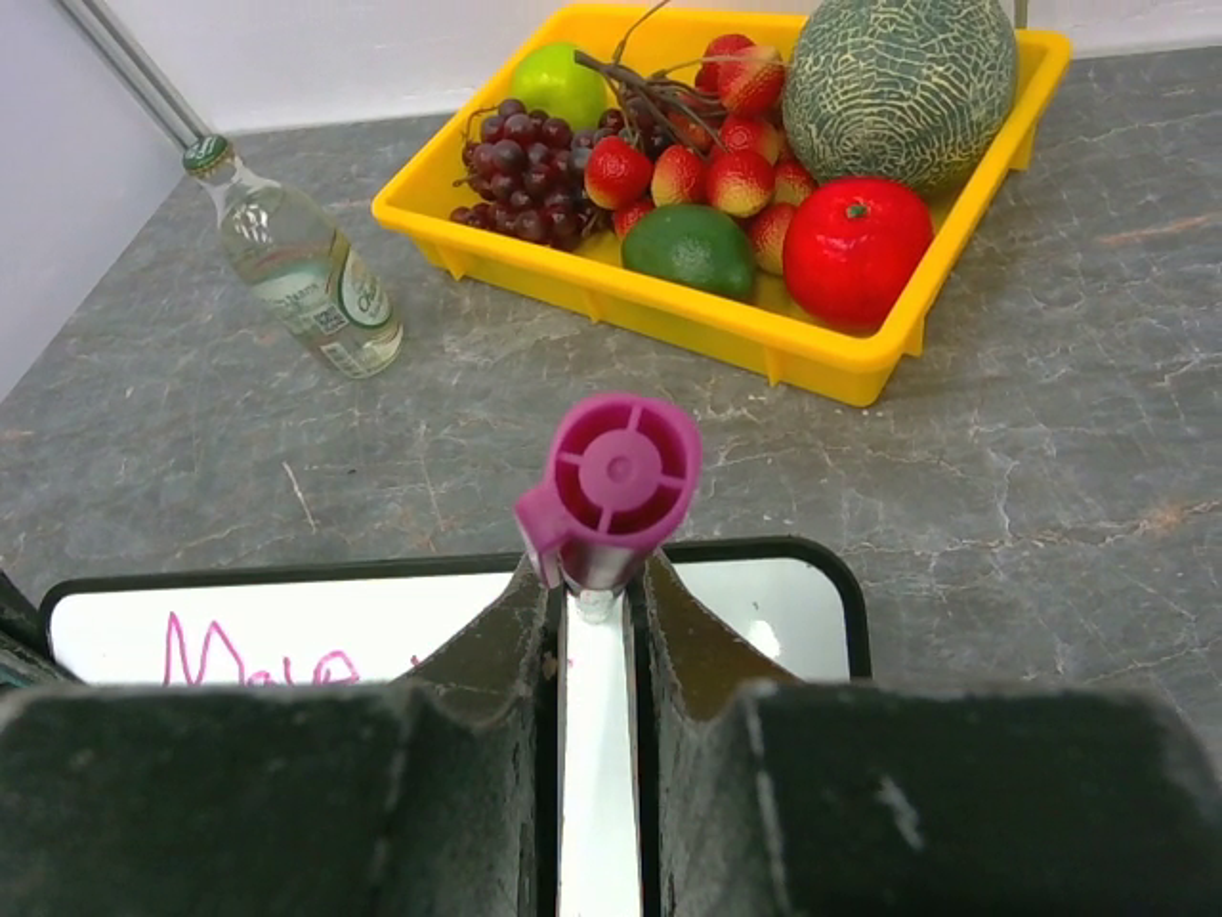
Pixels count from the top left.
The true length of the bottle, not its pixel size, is 17 centimetres.
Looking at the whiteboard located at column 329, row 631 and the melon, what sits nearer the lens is the whiteboard.
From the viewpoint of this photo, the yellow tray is 35 centimetres away.
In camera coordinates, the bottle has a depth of 43 centimetres.
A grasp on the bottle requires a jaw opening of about 6 centimetres.
